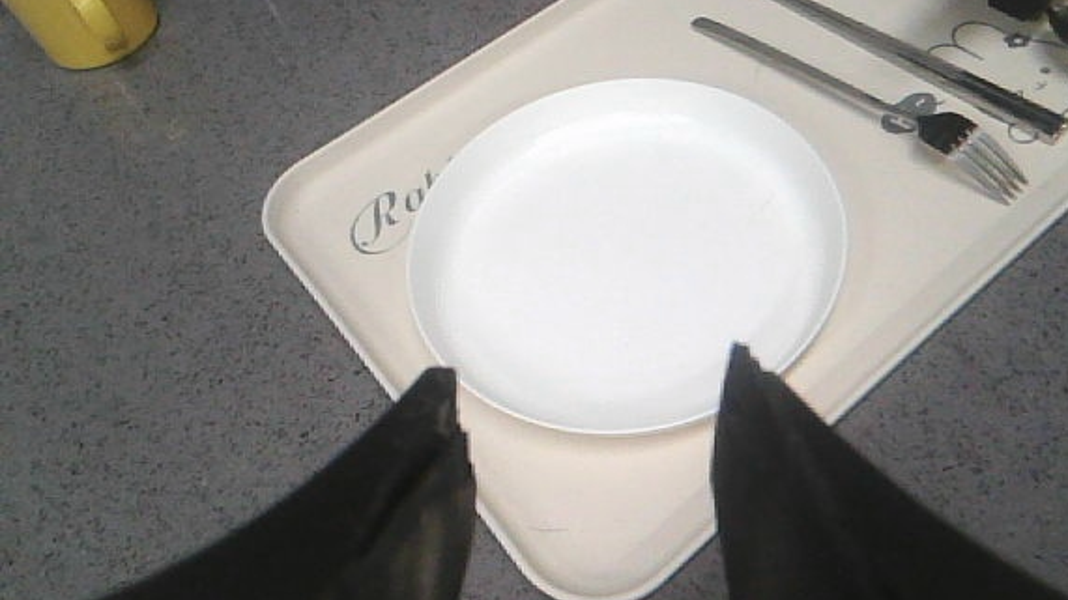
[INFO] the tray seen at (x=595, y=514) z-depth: 13.0 in
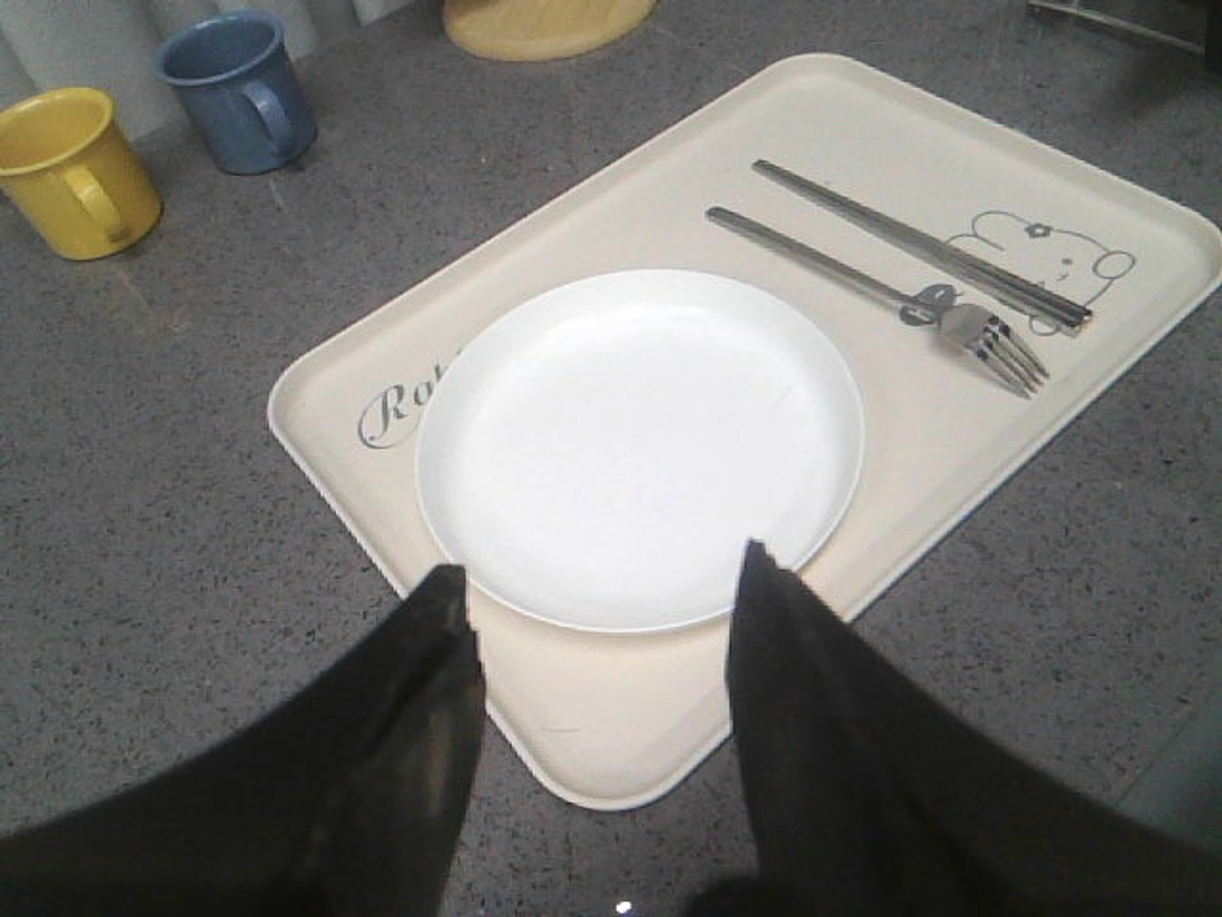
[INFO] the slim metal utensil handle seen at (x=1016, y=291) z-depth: 16.7 in
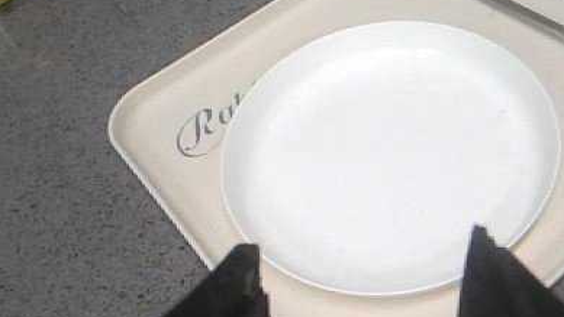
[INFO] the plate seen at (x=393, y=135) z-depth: 16.0 in
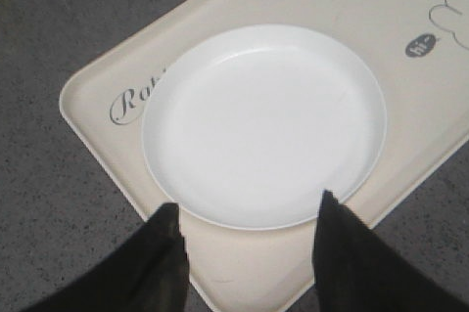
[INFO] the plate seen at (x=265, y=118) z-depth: 14.9 in
